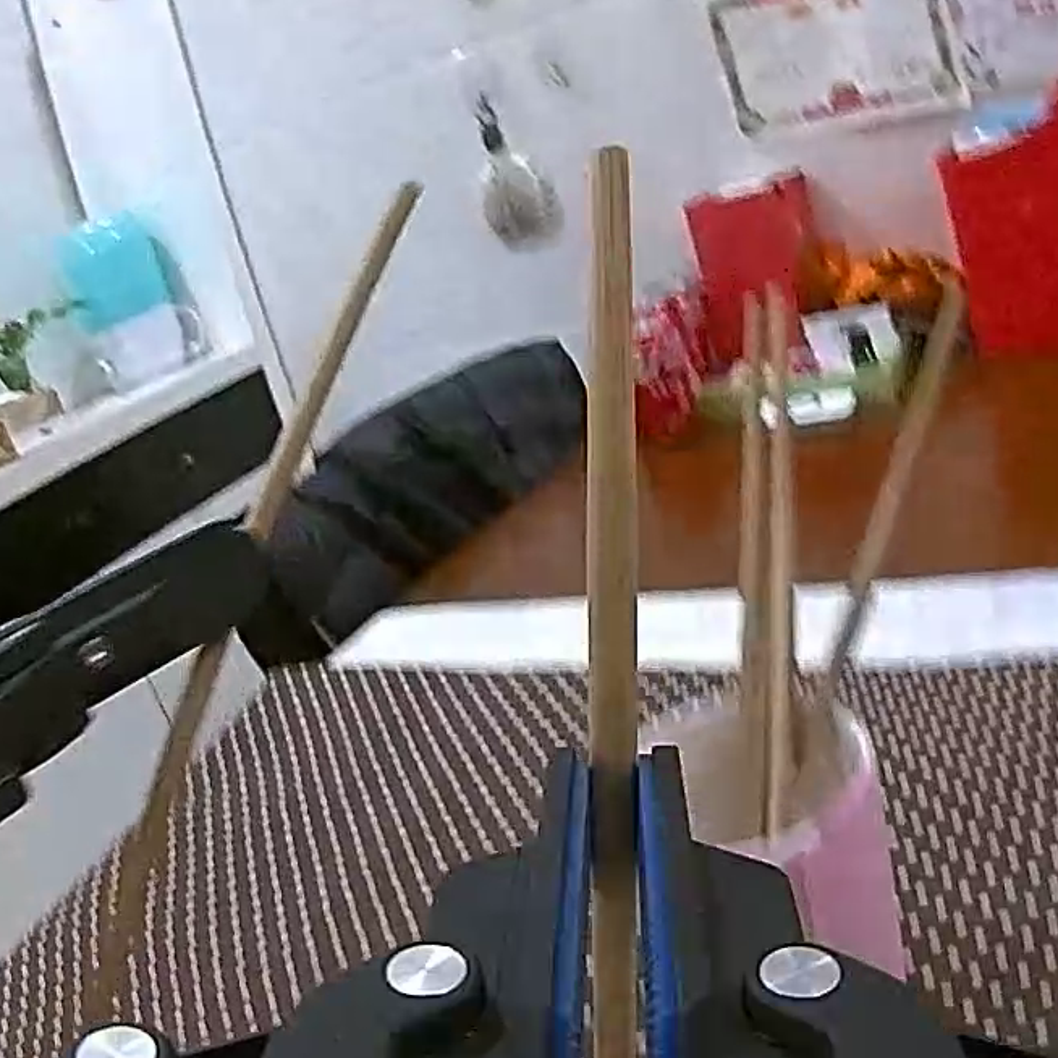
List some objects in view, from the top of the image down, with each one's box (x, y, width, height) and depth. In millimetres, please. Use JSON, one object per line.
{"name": "red box", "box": [684, 171, 130, 201], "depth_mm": 1023}
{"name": "black chair", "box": [239, 341, 347, 329], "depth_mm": 906}
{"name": "pink cup", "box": [641, 699, 268, 280], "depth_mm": 252}

